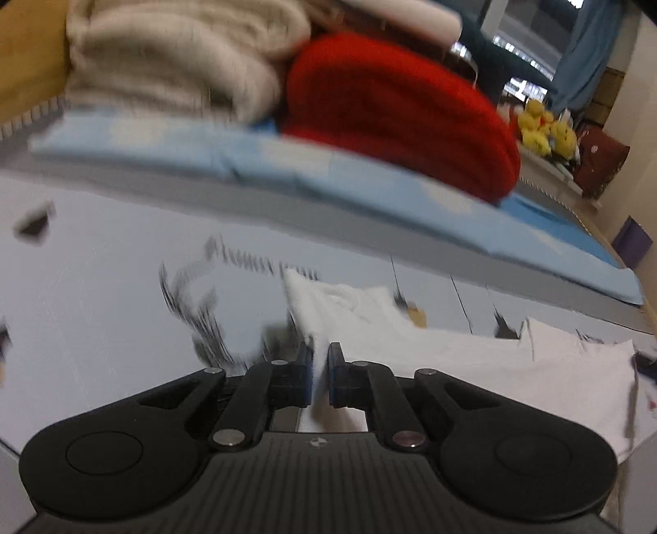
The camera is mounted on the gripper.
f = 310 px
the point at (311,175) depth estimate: 43.8 cm
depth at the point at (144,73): 44.6 cm
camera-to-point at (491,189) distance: 62.5 cm
